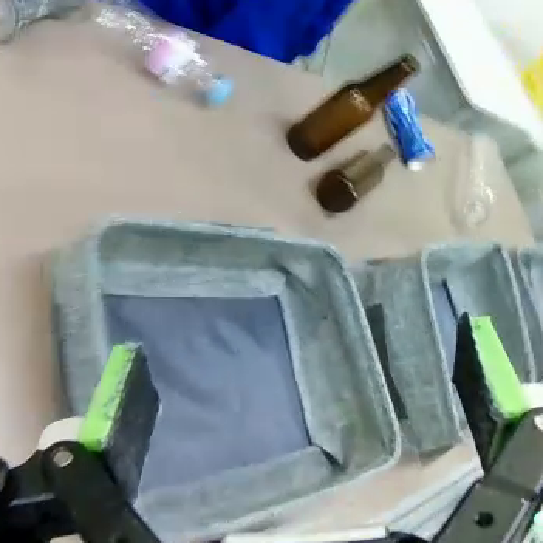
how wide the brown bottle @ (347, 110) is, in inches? 1.9
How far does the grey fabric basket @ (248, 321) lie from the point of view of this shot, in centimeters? 52.4
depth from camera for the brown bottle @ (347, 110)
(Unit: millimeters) 653
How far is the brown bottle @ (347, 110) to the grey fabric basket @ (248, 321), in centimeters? 27.8
